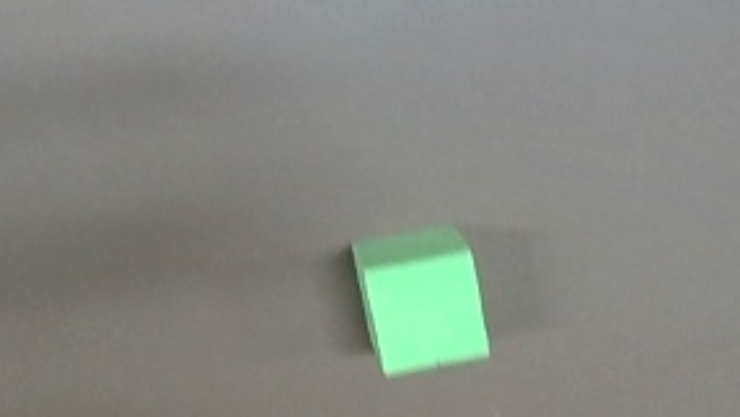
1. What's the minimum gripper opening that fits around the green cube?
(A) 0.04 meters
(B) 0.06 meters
(B)
